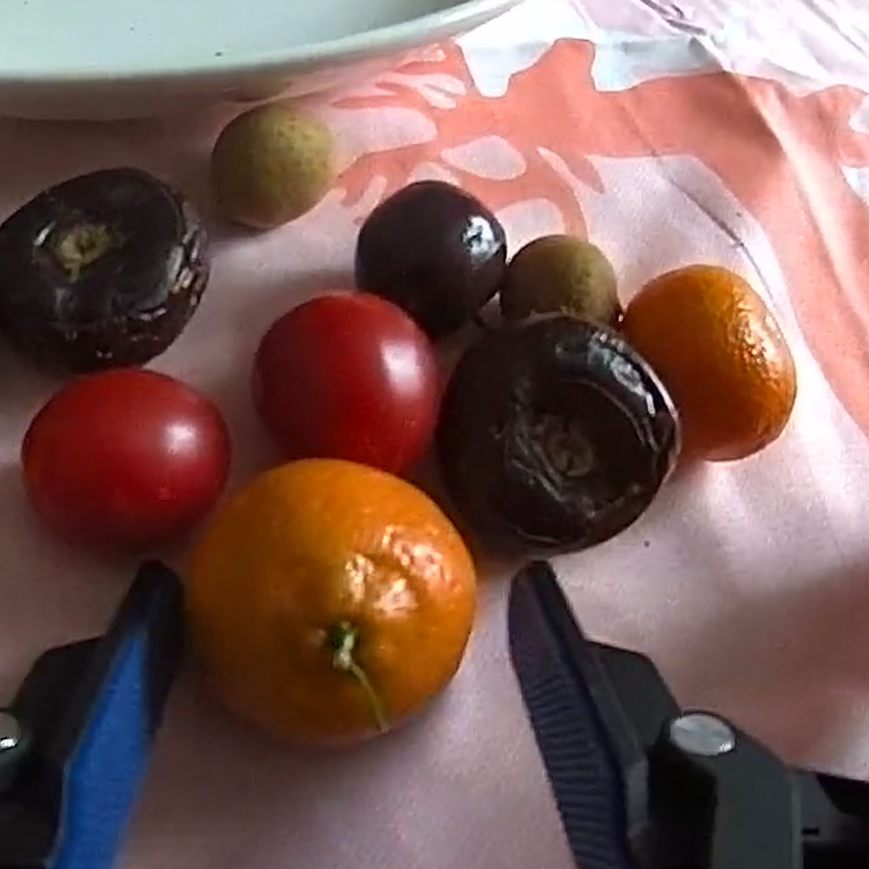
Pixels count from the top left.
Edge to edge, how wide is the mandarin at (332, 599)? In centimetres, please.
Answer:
3.9 centimetres
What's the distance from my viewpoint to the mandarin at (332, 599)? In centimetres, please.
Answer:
9.5 centimetres
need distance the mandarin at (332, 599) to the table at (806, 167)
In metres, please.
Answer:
0.188 metres
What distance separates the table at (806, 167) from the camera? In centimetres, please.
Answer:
19.8 centimetres
